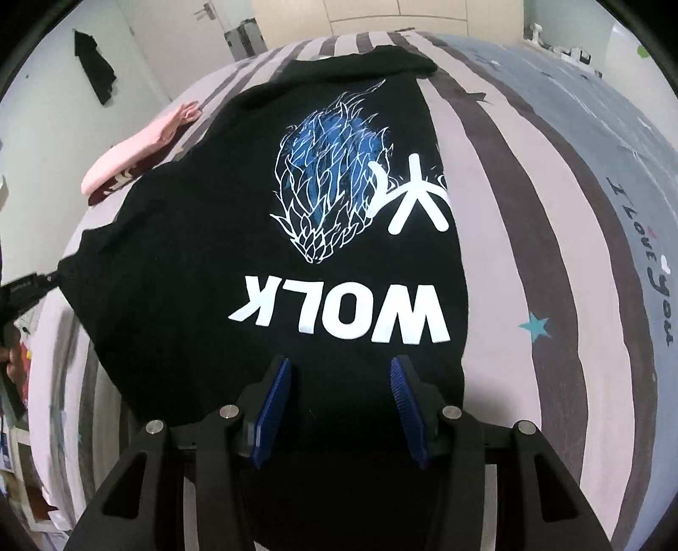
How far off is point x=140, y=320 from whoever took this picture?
Approximately 16.1 centimeters
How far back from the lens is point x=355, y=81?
Approximately 28.2 centimeters
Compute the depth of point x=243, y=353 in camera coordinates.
Approximately 13.7 centimeters
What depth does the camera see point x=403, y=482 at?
Approximately 9.5 centimeters
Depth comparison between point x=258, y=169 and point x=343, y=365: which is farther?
Point x=258, y=169
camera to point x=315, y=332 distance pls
Approximately 13.5 centimeters
